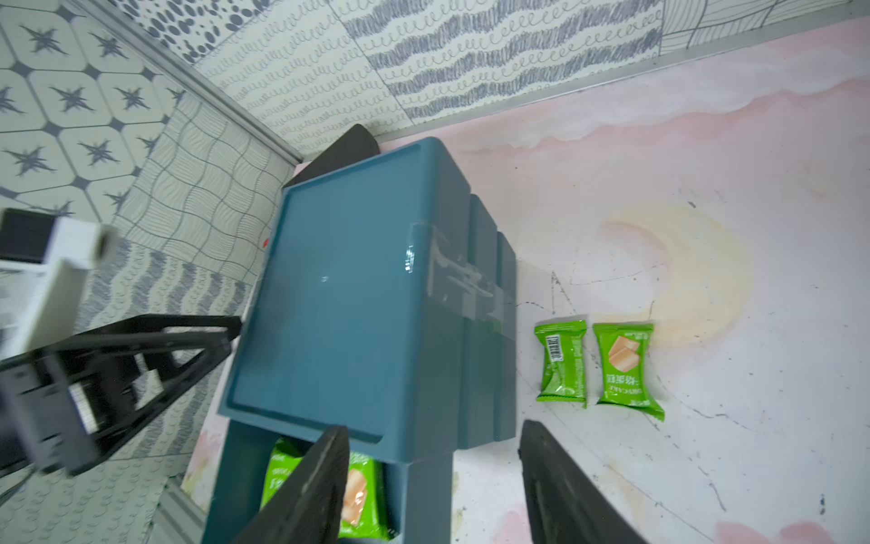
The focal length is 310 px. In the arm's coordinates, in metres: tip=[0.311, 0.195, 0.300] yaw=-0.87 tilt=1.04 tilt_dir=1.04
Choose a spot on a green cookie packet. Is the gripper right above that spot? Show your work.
Green cookie packet: pixel (623, 338)
Where the gripper would land: (565, 441)
Gap right in the picture ≈ 0.073 m
Gap up in the picture ≈ 0.085 m
Picture right, in the arm's axes = (cos(yaw), sin(yaw)) = (cos(-0.87), sin(-0.87)) = (0.645, -0.764)
Picture up, in the arm's axes = (-sin(yaw), cos(yaw)) = (0.764, 0.645)
Move = gap right × picture right + gap up × picture up = 0.073 × (0.645, -0.764) + 0.085 × (0.764, 0.645) = (0.112, -0.001) m
Goal = tip + move = (0.311, 0.195) + (0.112, -0.001) = (0.423, 0.194) m
Length of the move = √(0.112² + (-0.001)²) = 0.112 m
Lined up (within 0.02 m)? 0.112 ≥ 0.02, so no
